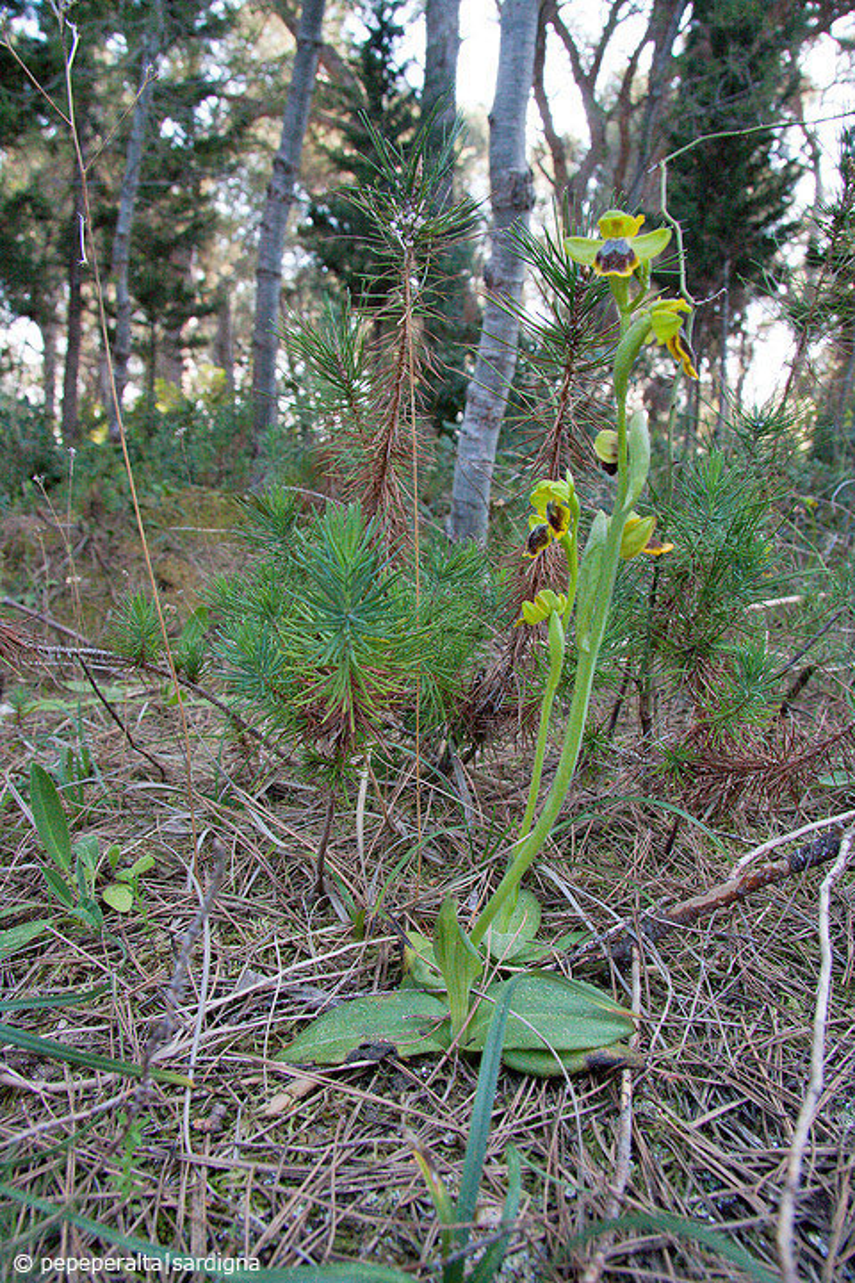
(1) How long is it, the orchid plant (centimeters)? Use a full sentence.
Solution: Based on the photo, the length of the orchid plant is estimated at 22 centimeters.
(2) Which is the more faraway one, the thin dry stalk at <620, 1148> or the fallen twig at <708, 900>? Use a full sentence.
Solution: Between the thin dry stalk at <620, 1148> and the fallen twig at <708, 900>, the greater distance from the camera belongs to the fallen twig.
